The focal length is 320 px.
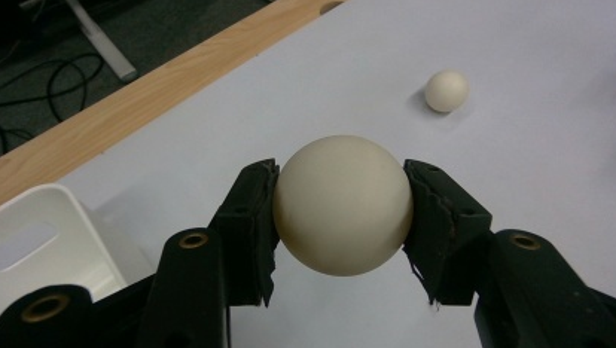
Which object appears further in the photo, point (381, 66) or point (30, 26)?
point (30, 26)

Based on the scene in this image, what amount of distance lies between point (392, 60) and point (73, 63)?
1498 mm

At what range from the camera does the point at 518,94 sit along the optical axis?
1.097 ft

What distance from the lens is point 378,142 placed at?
311 mm

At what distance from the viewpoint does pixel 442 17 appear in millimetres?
406

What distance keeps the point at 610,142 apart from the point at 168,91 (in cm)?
46.7

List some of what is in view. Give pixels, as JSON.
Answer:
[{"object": "cream ball", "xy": [341, 204]}, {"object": "white bin", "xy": [46, 243]}]

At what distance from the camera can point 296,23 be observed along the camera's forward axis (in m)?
0.448

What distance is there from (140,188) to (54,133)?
162 mm

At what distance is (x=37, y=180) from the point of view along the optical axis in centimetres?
33.5

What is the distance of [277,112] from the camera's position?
337 mm

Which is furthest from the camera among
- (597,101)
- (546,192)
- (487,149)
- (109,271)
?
(597,101)

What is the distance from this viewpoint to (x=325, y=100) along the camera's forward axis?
1.125 ft

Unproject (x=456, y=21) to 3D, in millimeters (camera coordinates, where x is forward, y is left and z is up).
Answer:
(400, -185, 190)

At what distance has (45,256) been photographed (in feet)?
0.724

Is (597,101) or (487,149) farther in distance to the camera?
(597,101)

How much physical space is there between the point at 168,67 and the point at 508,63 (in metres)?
0.406

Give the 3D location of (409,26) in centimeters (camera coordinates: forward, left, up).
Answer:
(40.0, -12.7, 18.4)
